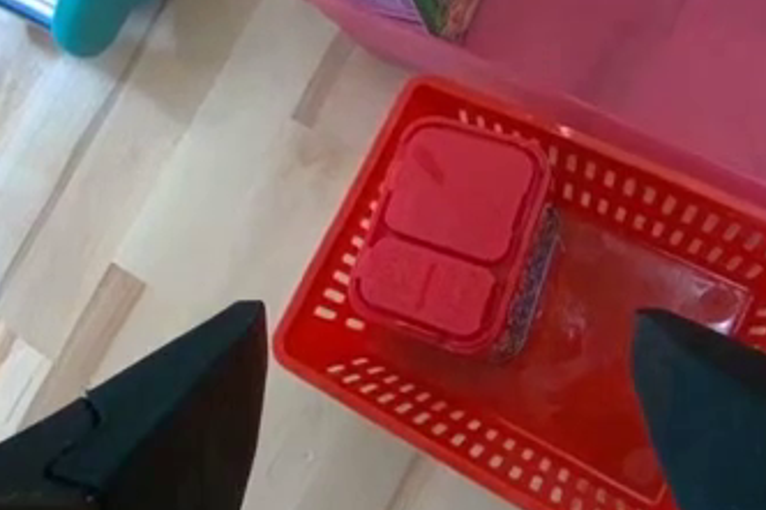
What is the depth gap between the gripper fingertips and the red container at pixel (x=455, y=220), along the approach direction only?
(A) 30 millimetres (B) 46 millimetres (C) 108 millimetres (D) 70 millimetres
Answer: (C) 108 millimetres
In the robot's wrist image, does the tool tip move up or down to aim at the red basket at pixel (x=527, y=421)?
(A) down (B) up
Answer: (A) down
Tell me the sideways distance I'd have to cover to line up with the red container at pixel (x=455, y=220). Report lengths in millimeters.
Answer: 11 millimetres right
What direction, left or right, puts the gripper in line with the red basket?
(A) left (B) right
Answer: (B) right
what's the forward distance to the red basket from the fingertips along the gripper's axis
(A) 87 millimetres (B) 140 millimetres
Answer: (B) 140 millimetres
